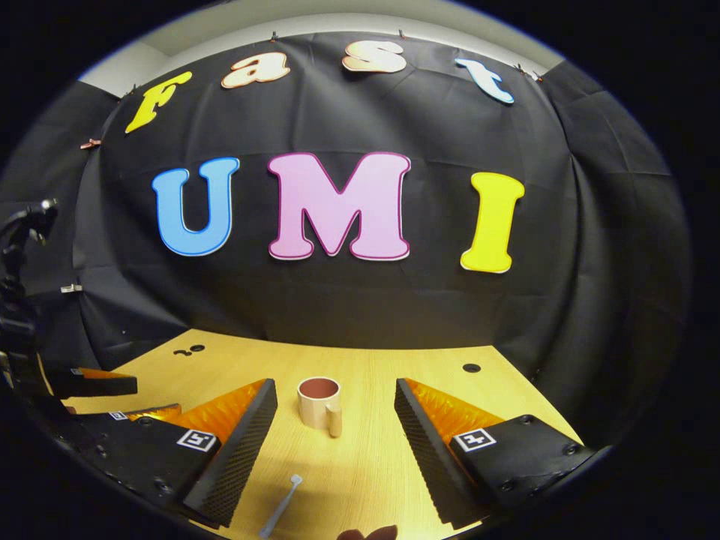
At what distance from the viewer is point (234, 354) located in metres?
0.621

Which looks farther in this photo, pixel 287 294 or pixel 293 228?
pixel 287 294

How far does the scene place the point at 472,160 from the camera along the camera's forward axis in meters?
0.542

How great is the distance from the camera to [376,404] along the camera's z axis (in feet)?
1.423

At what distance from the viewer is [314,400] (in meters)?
0.332

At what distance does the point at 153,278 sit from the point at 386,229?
0.801 m

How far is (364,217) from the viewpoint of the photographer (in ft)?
1.893

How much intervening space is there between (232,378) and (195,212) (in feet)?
1.754

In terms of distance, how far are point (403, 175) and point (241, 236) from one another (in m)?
0.461

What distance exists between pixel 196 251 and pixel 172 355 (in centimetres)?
39.1

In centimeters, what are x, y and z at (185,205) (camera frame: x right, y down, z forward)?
(-50.5, -22.3, 55.2)

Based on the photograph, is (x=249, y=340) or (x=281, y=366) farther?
(x=249, y=340)

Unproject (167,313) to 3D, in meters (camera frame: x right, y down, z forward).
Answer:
(-0.730, 0.188, 0.693)

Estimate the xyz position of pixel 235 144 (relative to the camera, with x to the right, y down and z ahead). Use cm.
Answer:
(-33.4, -40.6, 52.2)

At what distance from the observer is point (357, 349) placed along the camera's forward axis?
697 mm

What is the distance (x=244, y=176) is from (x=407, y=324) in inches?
25.31

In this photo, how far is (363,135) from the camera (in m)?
0.534

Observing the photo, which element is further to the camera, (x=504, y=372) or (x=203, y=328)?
(x=203, y=328)

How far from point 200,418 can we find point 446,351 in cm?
71.0

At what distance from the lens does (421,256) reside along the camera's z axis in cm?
60.0

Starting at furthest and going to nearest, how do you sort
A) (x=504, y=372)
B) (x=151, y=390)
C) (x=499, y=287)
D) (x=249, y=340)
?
1. (x=249, y=340)
2. (x=499, y=287)
3. (x=504, y=372)
4. (x=151, y=390)

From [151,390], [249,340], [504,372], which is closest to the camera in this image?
[151,390]

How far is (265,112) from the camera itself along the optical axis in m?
0.505
